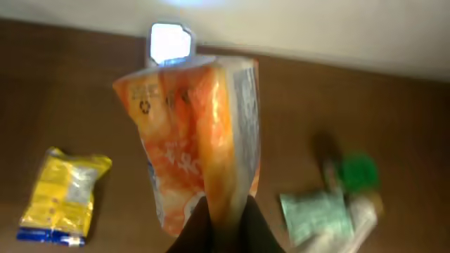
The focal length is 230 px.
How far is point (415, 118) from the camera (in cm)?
55.4
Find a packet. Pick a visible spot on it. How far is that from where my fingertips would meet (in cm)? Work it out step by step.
Where the fingertips would meet: pixel (222, 209), depth ≈ 9.5 cm
Packet: pixel (55, 221), depth ≈ 42.5 cm
Ahead = object depth - fingertip depth = 42.5 - 9.5 = 33.0 cm
Right of the fingertips ≈ -31.6 cm
Down from the fingertips ≈ 14.6 cm
Total distance = sqrt(ahead^2 + right^2 + down^2) = sqrt(33.0^2 + (-31.6)^2 + 14.6^2) = 48.0 cm
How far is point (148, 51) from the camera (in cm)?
57.3
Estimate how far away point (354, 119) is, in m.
0.54
